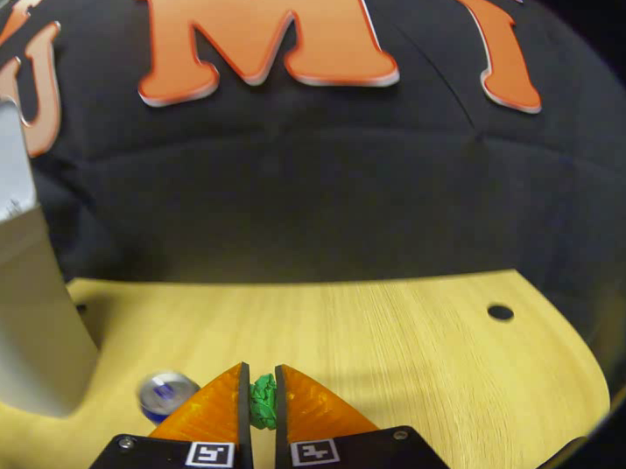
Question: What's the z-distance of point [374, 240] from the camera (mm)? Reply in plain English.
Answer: Approximately 453 mm.

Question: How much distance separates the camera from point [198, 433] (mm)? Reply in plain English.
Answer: It's about 69 mm away.

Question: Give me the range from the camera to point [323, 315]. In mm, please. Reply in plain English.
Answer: The depth is 422 mm.

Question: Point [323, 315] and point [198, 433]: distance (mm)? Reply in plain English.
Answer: About 363 mm.

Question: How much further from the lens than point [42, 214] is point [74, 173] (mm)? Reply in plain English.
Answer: Something like 129 mm.

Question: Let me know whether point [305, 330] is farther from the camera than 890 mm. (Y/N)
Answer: N

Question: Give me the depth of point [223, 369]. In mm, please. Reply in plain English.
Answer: It's roughly 305 mm from the lens.

